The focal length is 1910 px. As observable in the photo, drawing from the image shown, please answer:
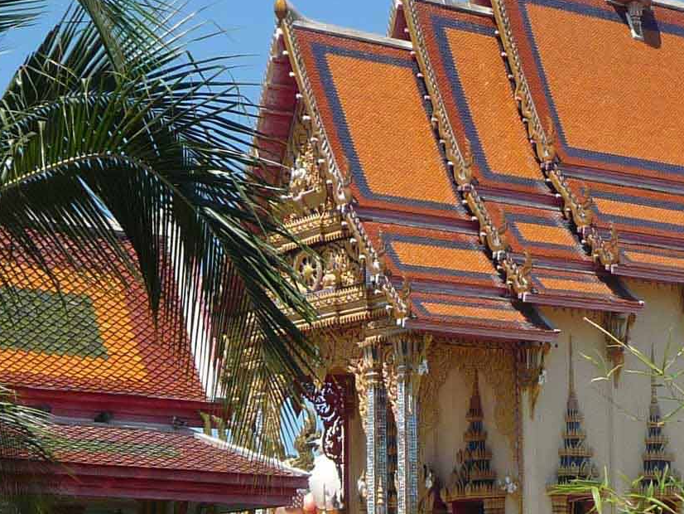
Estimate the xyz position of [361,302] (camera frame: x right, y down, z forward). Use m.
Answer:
(0.23, 0.53, 22.53)

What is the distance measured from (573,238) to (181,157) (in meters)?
15.8

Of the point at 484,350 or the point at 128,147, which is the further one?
the point at 484,350

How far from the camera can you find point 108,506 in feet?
43.9

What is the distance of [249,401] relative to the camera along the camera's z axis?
922 cm

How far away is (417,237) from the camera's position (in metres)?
23.0

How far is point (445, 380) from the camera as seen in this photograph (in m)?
23.4

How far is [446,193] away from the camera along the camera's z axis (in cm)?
2385

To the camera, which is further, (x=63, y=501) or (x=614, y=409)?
(x=614, y=409)

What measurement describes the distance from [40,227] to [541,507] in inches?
589

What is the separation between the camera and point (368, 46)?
24451 millimetres

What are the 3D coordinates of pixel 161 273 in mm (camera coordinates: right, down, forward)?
(-899, 81, 9599)

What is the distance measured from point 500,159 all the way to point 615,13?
4.03 meters

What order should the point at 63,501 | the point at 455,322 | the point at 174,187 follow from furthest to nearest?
the point at 455,322
the point at 63,501
the point at 174,187

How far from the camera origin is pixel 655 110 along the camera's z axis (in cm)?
2637

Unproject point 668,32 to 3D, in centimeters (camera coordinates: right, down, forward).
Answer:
(477, -328, 2769)

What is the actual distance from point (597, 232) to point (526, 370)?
80.9 inches

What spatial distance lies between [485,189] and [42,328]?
11840mm

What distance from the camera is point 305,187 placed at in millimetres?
23484

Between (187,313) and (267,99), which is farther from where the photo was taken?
(267,99)

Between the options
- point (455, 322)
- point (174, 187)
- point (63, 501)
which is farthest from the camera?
point (455, 322)

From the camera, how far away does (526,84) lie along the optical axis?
977 inches

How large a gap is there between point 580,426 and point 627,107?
4960mm
